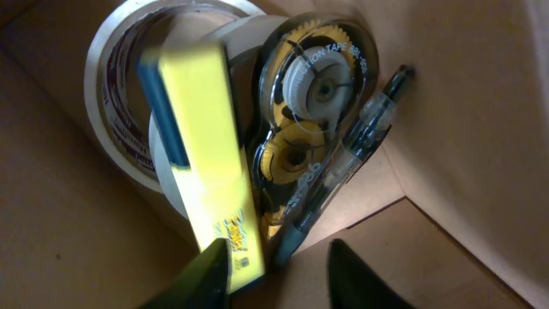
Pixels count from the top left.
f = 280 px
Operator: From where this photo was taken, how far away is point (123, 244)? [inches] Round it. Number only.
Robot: 5
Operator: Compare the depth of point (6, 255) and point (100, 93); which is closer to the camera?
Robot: point (6, 255)
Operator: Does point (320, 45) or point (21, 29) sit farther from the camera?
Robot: point (21, 29)
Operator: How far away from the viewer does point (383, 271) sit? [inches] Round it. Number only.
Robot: 5
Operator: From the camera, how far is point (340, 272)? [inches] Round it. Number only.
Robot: 3
